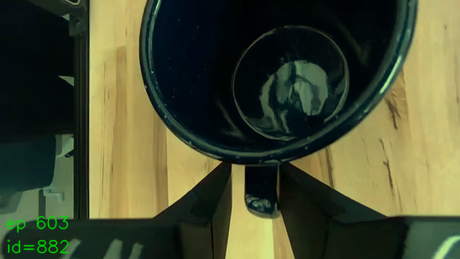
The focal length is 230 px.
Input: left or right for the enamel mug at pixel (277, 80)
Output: right
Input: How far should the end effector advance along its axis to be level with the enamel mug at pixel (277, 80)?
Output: about 0.057 m
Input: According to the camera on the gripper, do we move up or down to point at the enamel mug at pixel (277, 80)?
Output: up
